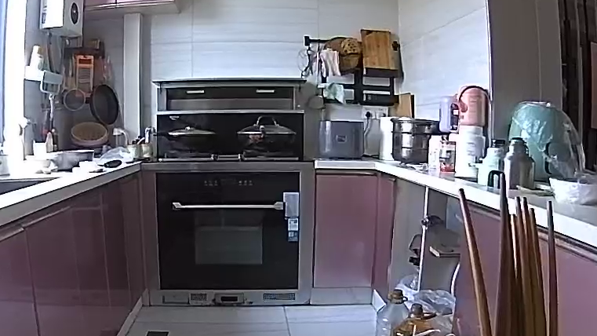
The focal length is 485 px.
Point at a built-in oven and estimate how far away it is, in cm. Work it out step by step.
Pixel: (229, 232)
Edges: (148, 233), (312, 233)
Span in pixels = 312 − 148 = 164 px
Actual span ≈ 86.7 cm
Depth = focal length × actual span / span in pixels = 485 × 86.7 / 164 = 256.4 cm
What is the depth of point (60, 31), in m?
2.36
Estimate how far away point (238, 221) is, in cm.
251.9
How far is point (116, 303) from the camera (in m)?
2.01
